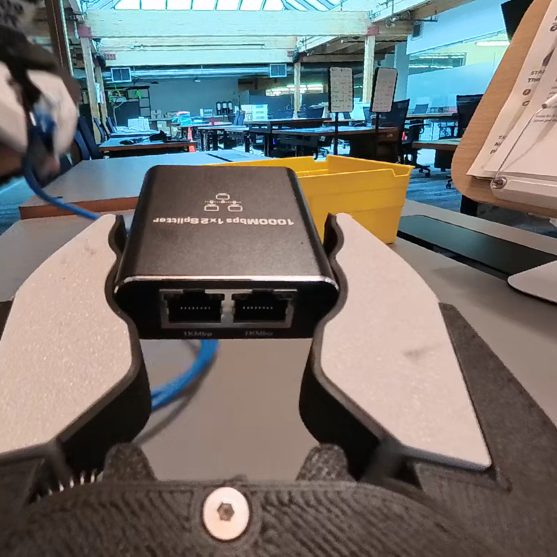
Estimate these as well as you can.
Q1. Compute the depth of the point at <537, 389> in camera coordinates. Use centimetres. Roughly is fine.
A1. 28 cm.

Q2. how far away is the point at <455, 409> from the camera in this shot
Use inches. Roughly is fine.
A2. That's 3 in.

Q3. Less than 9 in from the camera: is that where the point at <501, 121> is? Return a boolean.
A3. False

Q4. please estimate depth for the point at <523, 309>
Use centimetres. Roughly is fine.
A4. Around 38 cm.

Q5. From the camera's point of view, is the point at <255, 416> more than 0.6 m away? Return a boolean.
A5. False

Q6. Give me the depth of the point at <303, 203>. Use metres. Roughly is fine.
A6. That's 0.12 m.

